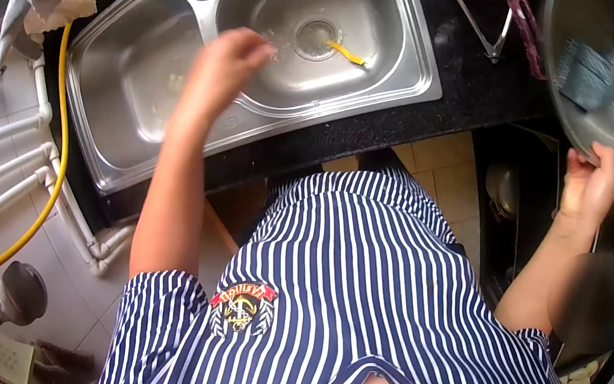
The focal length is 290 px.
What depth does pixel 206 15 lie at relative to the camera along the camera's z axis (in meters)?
0.407

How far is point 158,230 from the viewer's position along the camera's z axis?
0.293m

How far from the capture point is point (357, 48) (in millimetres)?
539

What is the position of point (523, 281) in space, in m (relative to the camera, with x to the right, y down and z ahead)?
(0.286, 0.115, 0.293)

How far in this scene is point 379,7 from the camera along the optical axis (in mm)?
475

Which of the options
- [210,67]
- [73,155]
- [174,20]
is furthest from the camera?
[174,20]

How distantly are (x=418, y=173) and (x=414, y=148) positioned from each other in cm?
11.3

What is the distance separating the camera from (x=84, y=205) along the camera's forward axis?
0.520 meters

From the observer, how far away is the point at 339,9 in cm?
51.3

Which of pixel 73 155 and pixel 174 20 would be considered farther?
pixel 174 20

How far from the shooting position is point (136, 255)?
29.7cm

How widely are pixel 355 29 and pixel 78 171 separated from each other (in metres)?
0.677

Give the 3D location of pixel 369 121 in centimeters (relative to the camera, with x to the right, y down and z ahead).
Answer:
(9.7, -11.3, 44.5)

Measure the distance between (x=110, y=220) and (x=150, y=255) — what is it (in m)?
0.449

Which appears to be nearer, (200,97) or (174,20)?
(200,97)

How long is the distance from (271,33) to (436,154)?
36.74 inches

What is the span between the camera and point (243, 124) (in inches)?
18.58

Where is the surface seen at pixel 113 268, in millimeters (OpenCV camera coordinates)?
(-456, 169, 550)

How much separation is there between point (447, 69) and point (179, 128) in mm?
387

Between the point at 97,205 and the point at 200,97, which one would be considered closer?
the point at 200,97

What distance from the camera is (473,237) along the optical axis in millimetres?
1274

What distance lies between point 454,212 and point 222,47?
1298 mm

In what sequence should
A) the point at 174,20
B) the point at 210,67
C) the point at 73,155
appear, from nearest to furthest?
the point at 210,67
the point at 73,155
the point at 174,20
